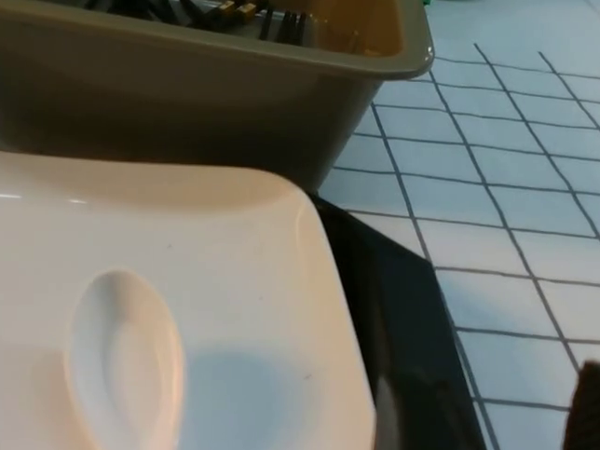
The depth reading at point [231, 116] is 0.379 metres.
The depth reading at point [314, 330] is 0.323 metres.
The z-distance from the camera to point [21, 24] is 0.341 metres.
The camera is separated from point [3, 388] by 0.272 metres.
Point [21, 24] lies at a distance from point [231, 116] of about 0.099 metres.
